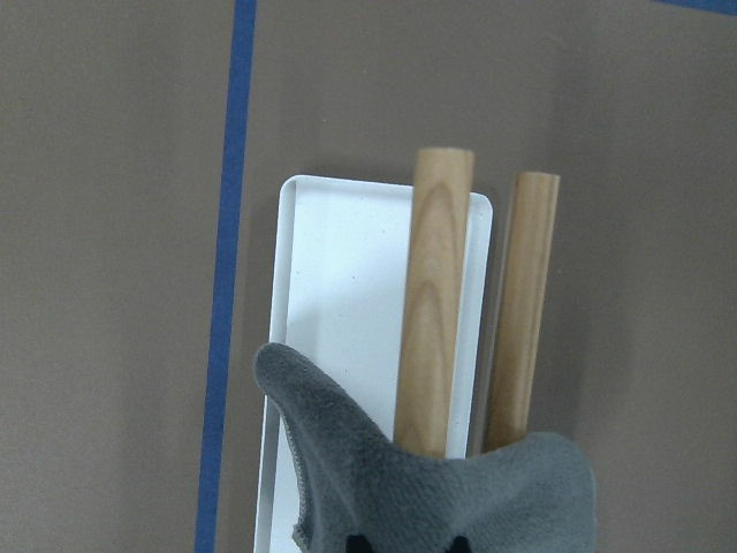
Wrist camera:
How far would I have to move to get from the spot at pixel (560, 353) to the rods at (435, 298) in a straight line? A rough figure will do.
about 16cm
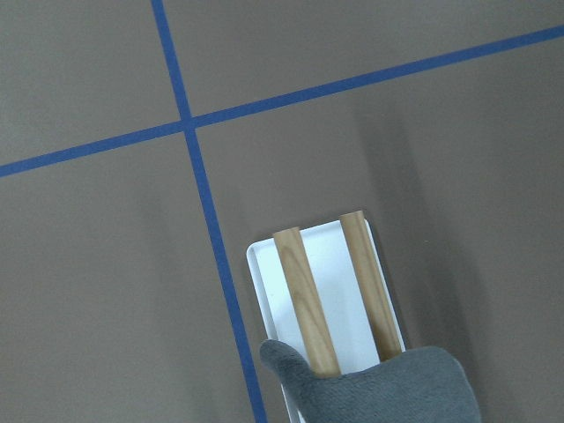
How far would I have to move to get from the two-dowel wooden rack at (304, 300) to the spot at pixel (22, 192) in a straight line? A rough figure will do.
about 27cm
